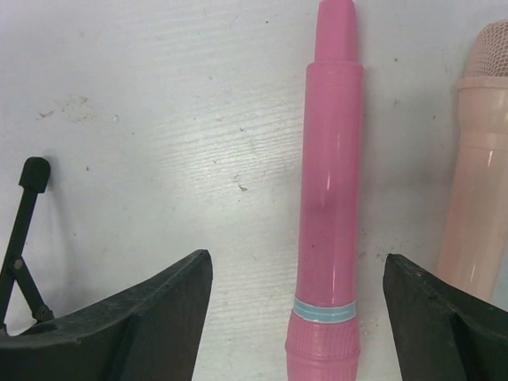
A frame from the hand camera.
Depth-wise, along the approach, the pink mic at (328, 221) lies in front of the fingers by 0.050 m.
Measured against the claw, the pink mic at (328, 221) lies right.
